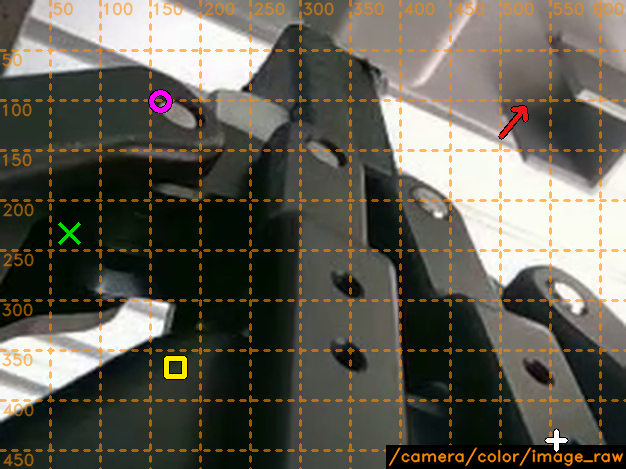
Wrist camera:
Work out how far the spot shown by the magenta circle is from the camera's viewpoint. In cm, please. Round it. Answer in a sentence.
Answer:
I'd say 12 cm.
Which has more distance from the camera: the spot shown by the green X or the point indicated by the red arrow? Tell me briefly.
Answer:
The point indicated by the red arrow.
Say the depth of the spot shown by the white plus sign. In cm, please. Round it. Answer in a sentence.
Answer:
I'd say 9 cm.
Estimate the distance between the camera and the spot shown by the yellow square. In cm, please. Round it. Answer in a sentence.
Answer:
The depth is 9 cm.
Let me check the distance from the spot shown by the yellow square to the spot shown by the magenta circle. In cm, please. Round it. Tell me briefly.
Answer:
Approximately 4 cm.
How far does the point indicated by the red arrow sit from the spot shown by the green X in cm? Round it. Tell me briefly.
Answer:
~31 cm
